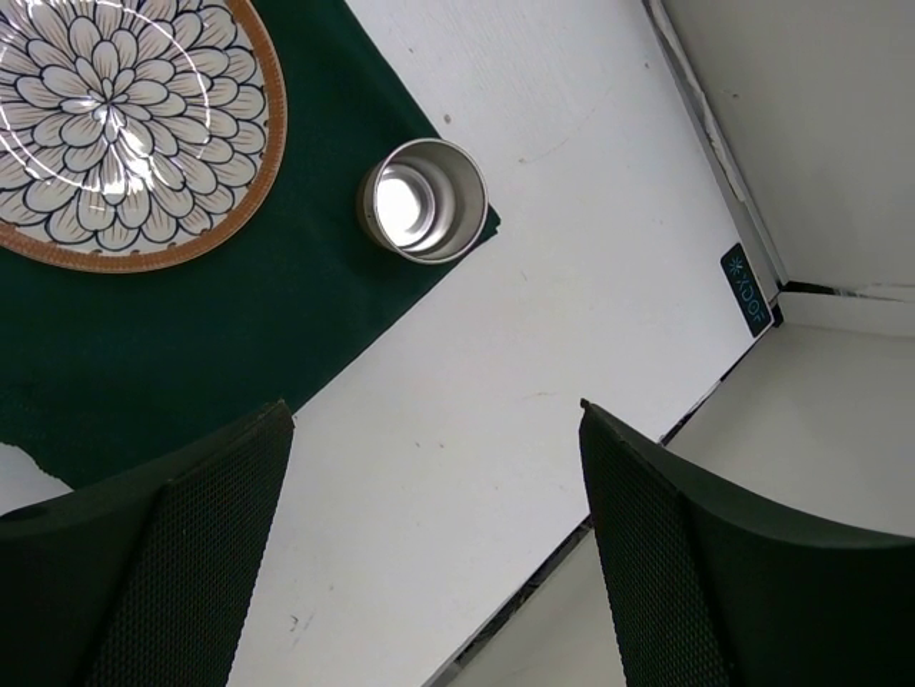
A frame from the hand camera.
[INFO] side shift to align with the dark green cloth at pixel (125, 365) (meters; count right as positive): -0.22
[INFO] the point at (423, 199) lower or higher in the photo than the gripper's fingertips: higher
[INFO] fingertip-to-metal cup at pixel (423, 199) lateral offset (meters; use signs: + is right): -0.02
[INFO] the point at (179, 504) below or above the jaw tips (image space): below
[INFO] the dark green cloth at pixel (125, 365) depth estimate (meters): 0.37
